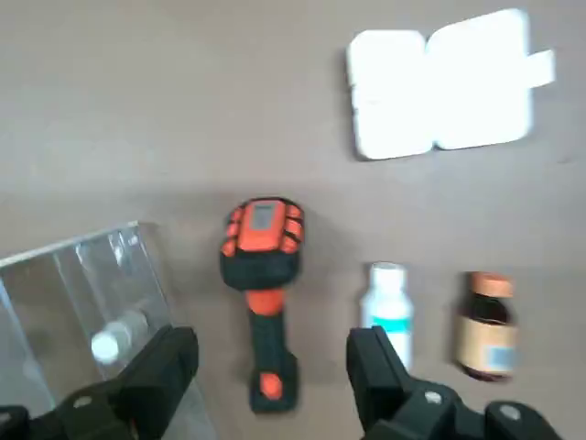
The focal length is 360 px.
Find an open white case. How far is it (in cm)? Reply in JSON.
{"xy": [439, 82], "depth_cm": 32.0}
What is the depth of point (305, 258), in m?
0.367
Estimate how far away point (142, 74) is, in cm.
34.9
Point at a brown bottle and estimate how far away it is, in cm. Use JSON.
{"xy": [489, 332], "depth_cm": 32.9}
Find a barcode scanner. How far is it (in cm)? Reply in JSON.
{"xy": [265, 302], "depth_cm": 28.8}
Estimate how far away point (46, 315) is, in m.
0.390
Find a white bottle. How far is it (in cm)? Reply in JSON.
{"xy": [389, 309], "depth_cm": 33.0}
